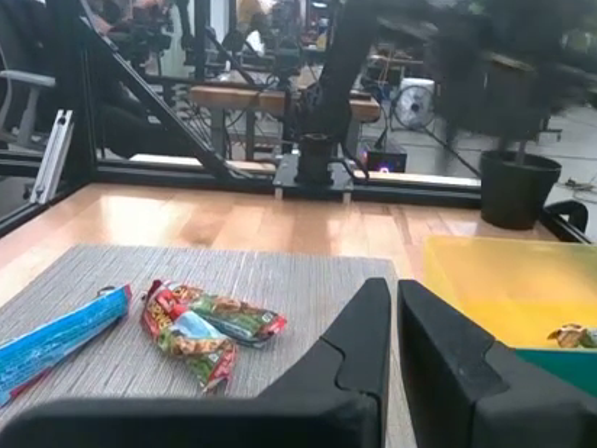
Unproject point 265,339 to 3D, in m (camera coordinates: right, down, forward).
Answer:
(-0.025, 0.093, 0.381)

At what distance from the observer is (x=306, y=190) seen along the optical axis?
73.7 cm

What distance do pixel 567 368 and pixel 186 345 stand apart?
0.264 metres

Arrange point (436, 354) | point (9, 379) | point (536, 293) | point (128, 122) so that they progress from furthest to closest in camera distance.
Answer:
point (128, 122) → point (536, 293) → point (9, 379) → point (436, 354)

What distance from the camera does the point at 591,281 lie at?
0.465m

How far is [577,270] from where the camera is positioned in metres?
0.461

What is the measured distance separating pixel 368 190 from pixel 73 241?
420mm

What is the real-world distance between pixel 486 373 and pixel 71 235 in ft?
1.941

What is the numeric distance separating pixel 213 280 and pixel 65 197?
33.7 centimetres

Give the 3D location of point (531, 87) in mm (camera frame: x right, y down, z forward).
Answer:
(136, -80, 259)

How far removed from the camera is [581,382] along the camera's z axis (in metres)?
0.289

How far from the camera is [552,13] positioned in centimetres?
25.4

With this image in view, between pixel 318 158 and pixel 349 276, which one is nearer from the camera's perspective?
pixel 349 276

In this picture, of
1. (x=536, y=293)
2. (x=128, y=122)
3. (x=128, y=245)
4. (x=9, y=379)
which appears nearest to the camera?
(x=9, y=379)

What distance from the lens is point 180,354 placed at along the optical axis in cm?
35.6

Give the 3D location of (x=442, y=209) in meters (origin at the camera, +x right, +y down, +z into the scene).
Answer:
(0.234, -0.024, 0.737)

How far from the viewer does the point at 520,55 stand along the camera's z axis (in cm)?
26.0

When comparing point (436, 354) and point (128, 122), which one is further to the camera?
point (128, 122)

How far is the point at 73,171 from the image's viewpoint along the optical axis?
2.448 feet

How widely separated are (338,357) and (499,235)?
0.640 m

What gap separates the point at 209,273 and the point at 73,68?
40.7 cm

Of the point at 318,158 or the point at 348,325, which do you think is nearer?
the point at 348,325

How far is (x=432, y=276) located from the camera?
17.23 inches
